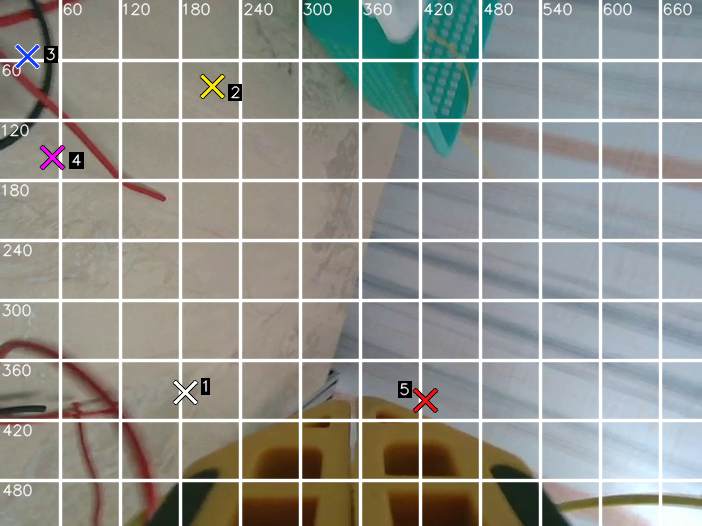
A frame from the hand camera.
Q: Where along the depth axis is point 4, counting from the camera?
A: 18.3 centimeters
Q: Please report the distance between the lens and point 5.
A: 73.6 centimeters
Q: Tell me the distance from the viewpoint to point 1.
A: 33.7 centimeters
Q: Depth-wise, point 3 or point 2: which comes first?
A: Point 3
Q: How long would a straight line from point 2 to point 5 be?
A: 62.9 centimeters
